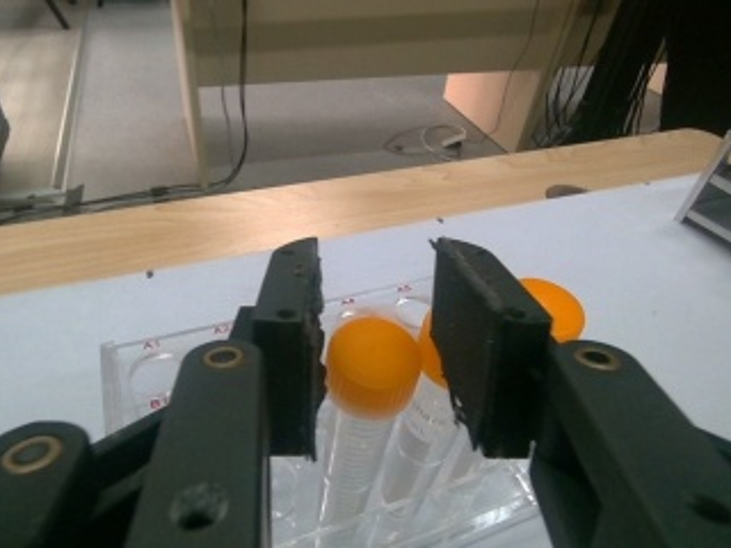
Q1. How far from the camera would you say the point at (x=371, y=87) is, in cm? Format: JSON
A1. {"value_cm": 231.2}

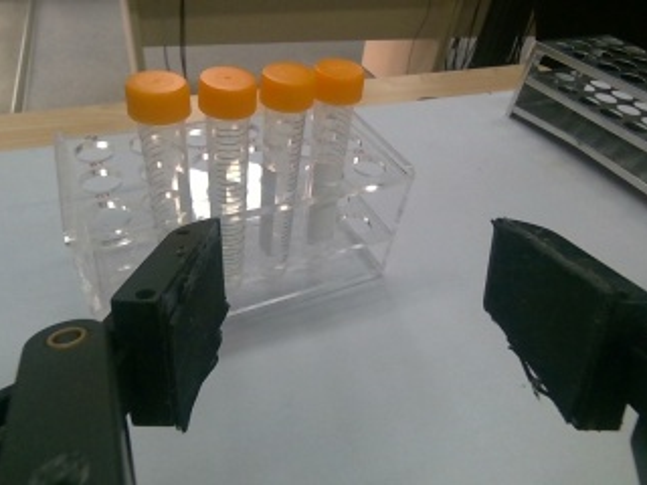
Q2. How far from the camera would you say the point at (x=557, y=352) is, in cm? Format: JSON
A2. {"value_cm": 8.1}

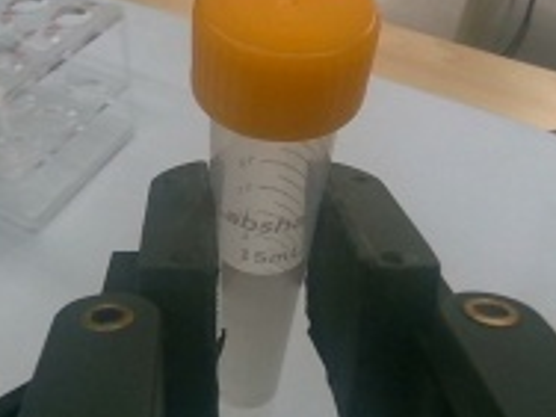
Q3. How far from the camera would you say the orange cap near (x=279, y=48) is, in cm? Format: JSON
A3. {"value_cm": 5.9}

